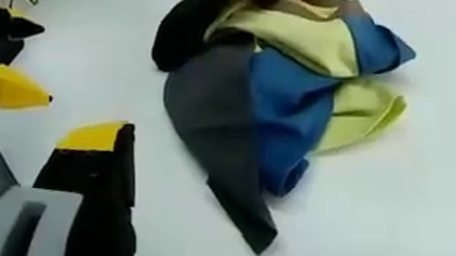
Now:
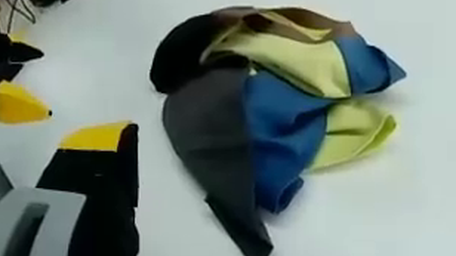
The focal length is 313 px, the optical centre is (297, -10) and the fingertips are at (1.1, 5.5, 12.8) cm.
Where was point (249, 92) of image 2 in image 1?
[254, 70]
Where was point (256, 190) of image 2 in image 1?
[260, 172]
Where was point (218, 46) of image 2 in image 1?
[223, 23]
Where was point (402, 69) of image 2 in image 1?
[412, 49]
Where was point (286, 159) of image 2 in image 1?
[291, 139]
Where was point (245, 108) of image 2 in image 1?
[249, 87]
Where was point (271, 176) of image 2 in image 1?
[276, 158]
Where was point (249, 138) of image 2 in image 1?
[253, 117]
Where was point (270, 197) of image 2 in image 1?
[274, 179]
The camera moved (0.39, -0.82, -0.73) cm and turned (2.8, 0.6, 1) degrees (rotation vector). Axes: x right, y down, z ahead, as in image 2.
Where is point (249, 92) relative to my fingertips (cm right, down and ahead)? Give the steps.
Match in image 1: (254, 70)
Lens distortion: small
Without the rotation = (254, 70) rotated by (-2.8, -0.6, -1) degrees = (252, 87)
Parallax in y = 87 - 92 = -5 px, too small to triangulate
Depth: about 23.4 cm
Right of the camera: about -3.7 cm
Down from the camera: about 8.0 cm
Offset = (right, down, depth) - fingertips = (-3.7, 8.0, 23.4) - (1.1, 5.5, 12.8) = (-4.8, 2.5, 10.6) cm
If I closed now, would that point be between the fingertips? no
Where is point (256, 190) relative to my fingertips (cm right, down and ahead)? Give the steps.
Match in image 1: (260, 172)
Lens distortion: too large to triangulate
Depth: about 17.8 cm
Right of the camera: about -2.7 cm
Down from the camera: about 13.4 cm
Offset = (right, down, depth) - fingertips = (-2.7, 13.4, 17.8) - (1.1, 5.5, 12.8) = (-3.8, 7.9, 5.0) cm
If I closed now, would that point be between the fingertips? no
